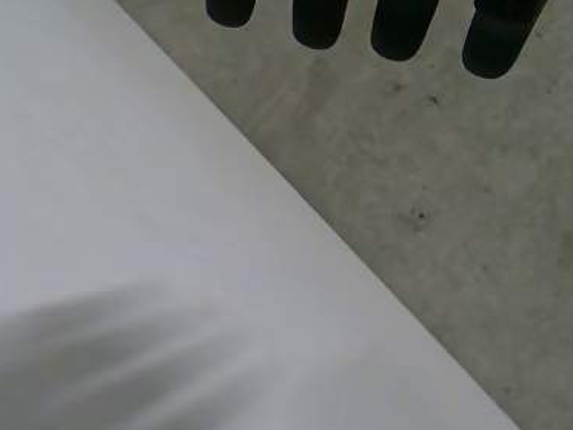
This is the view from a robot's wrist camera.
1. Compute the depth of the spot at 559,288 in camera coordinates.
Approx. 61.3 centimeters.
2. For this image, is the camera closer to the spot at 168,108 or not, when compared with the spot at 45,157?
No.
3. Tell which is farther away: the spot at 395,353 or the spot at 258,114.
The spot at 258,114.
4. Looking at this photo, is the spot at 22,415 or the spot at 418,356 farther from where the picture was taken?
The spot at 418,356.
